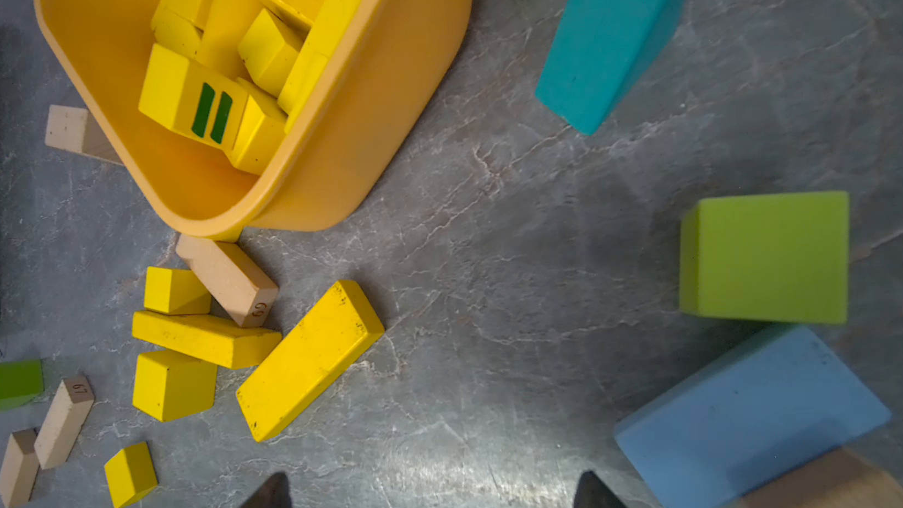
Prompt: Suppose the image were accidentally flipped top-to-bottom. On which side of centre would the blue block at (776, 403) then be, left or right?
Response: Right.

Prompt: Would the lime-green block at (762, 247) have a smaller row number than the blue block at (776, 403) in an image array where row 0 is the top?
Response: Yes.

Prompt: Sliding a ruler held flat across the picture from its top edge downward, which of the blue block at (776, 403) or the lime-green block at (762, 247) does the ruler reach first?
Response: The lime-green block.

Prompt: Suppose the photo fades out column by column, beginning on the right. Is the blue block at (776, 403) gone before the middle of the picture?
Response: Yes.

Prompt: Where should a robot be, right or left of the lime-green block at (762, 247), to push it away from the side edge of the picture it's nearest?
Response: Right.

